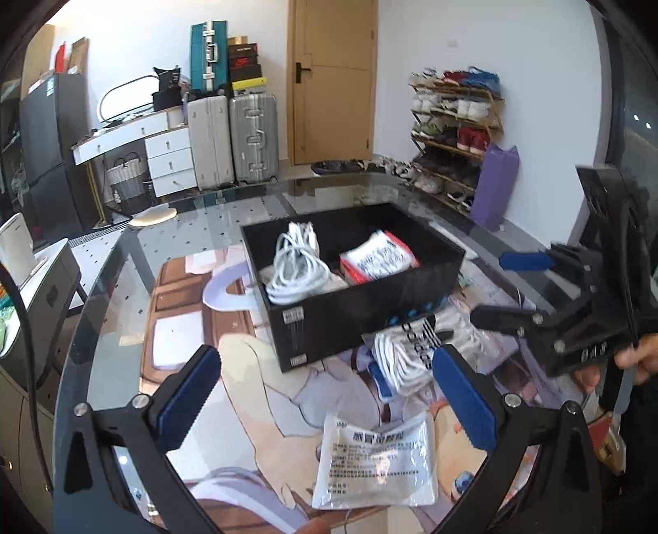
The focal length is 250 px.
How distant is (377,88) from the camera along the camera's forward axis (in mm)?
2093

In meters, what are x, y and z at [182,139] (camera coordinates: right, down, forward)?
(-1.040, -0.960, 1.414)

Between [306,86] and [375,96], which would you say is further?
[375,96]

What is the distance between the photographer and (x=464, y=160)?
1.466 m

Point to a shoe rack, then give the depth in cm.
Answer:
(452, 132), 139.5 cm

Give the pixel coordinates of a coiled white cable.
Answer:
(296, 263)

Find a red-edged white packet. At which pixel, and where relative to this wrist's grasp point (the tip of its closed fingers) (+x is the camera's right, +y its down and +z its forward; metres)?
(378,257), offset (0.048, -0.049, 0.100)

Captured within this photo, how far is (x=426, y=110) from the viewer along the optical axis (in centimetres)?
137.4

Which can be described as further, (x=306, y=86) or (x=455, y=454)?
(x=306, y=86)

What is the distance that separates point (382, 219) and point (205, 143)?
175.2 cm

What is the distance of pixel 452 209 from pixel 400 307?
397 mm

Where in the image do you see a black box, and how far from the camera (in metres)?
(350, 312), 0.178 metres

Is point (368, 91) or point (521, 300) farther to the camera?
point (368, 91)

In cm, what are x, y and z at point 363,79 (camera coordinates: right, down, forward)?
(36.6, -198.4, 200.1)

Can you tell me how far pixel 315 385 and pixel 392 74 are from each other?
104.99 inches

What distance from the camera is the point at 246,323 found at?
231 mm

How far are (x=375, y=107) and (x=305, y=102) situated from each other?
784mm

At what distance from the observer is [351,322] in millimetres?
185

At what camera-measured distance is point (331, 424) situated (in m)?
0.146

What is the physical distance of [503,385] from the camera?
0.171 metres

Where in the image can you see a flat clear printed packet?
(374,464)

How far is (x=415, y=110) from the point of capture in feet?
4.804
